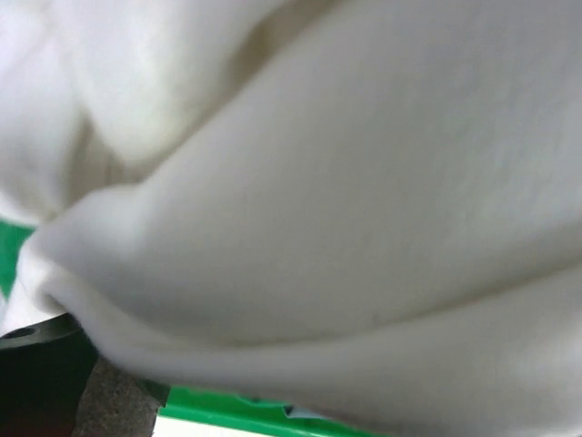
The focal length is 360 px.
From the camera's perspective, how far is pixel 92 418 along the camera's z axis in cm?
7.8

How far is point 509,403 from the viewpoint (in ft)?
0.219

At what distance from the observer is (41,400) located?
0.210 ft

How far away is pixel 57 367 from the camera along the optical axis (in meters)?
0.064

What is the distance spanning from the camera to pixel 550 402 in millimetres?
60

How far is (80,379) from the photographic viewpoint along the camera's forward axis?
0.073m

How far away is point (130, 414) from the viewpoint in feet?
0.302
